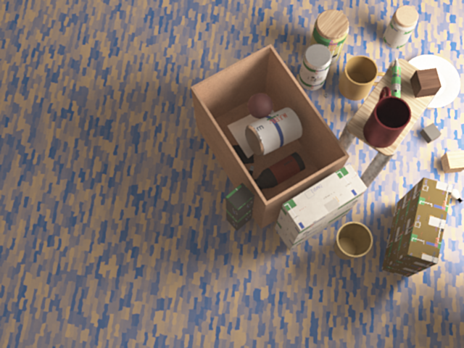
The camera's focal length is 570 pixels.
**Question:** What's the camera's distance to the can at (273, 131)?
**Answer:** 1.23 m

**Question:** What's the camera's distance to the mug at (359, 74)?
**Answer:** 1.46 m

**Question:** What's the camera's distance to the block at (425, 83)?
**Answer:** 1.14 m

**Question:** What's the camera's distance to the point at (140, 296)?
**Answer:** 1.30 m

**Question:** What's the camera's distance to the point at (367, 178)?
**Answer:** 1.30 m

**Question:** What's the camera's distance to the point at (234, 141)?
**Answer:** 1.41 m

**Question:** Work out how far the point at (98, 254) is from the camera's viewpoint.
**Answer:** 1.33 m

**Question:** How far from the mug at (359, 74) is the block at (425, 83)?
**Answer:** 0.34 m

